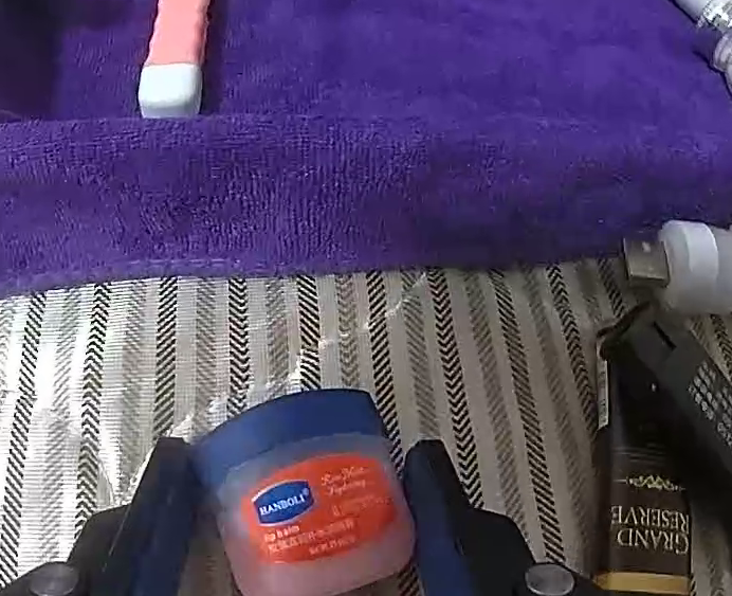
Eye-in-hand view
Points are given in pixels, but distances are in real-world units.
What's the length of the vector from pixel (483,526) to pixel (677,573)? No need to be exact. Answer in a sentence.
Measured in 3D, the distance from pixel (483,526) to pixel (677,573) is 57 mm.
What is the depth value of pixel (680,446)? No need to be exact. Tell me briefly.
Pixel (680,446) is at a depth of 124 mm.
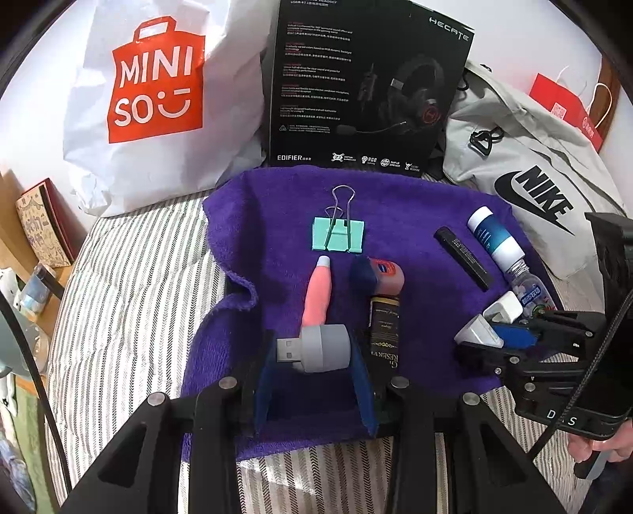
What's the length of the vector from pixel (387,357) to pixel (436,214)? No need to be exact. Answer in a sentence.
Measured in 3D, the distance from pixel (387,357) to pixel (436,214) is 182 mm.
What is the depth value of pixel (403,172)? No need to be exact. Tell me briefly.
Pixel (403,172) is at a depth of 291 mm.
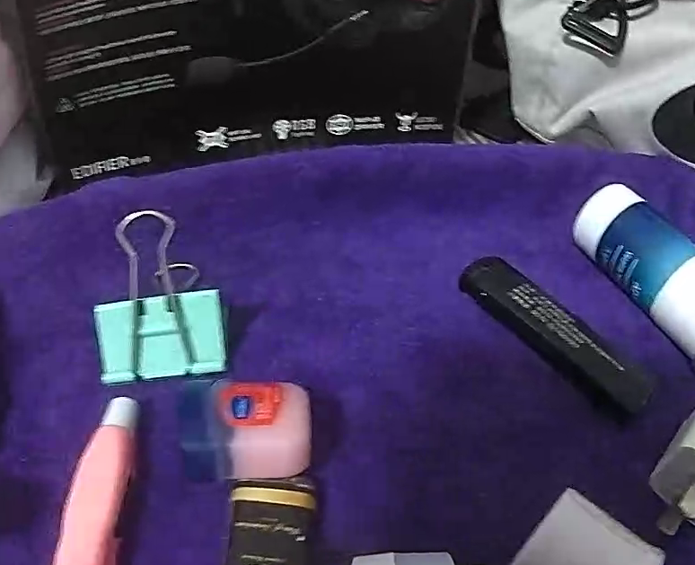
What's the length of the vector from pixel (222,561) to pixel (421,392)? No need to be exact. Answer in a sentence.
Measured in 3D, the distance from pixel (222,561) to pixel (421,392) is 80 mm.
What is the depth value of pixel (487,517)? No need to be exact. Tell me briefly.
Pixel (487,517) is at a depth of 138 mm.
